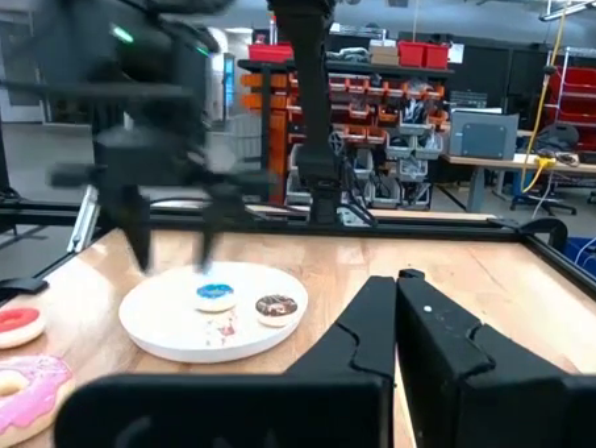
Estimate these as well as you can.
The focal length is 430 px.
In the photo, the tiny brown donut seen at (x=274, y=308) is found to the left of the gripper.
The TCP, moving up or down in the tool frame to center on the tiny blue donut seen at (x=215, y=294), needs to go 19.7 centimeters down.
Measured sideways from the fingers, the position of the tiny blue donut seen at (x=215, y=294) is 16.5 centimeters to the left.
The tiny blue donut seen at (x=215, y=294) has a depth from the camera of 47.7 centimeters.
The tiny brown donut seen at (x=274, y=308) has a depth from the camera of 46.3 centimeters.
